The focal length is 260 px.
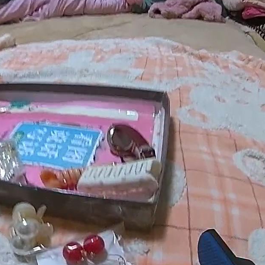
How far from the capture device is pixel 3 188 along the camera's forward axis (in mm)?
215

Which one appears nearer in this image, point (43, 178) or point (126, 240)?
point (126, 240)

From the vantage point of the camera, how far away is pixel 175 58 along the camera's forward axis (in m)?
0.672

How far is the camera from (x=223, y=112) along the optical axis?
16.51 inches

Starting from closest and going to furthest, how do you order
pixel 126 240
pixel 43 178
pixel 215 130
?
pixel 126 240 < pixel 43 178 < pixel 215 130

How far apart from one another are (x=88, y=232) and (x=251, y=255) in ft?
0.486

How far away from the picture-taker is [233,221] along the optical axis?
0.226 m

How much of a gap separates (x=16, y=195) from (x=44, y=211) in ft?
0.100

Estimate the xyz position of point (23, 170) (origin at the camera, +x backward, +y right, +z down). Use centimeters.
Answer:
(-25.1, -11.2, 3.8)

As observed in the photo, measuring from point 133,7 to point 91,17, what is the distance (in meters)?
0.274

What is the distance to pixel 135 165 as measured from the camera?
22.6 cm

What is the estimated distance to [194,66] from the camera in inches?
24.50

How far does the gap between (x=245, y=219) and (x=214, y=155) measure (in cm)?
10.0

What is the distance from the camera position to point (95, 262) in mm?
188

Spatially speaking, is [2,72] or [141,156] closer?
[141,156]

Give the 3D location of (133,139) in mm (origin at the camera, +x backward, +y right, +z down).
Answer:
(-269, 2, 8)

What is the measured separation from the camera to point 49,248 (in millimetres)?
194
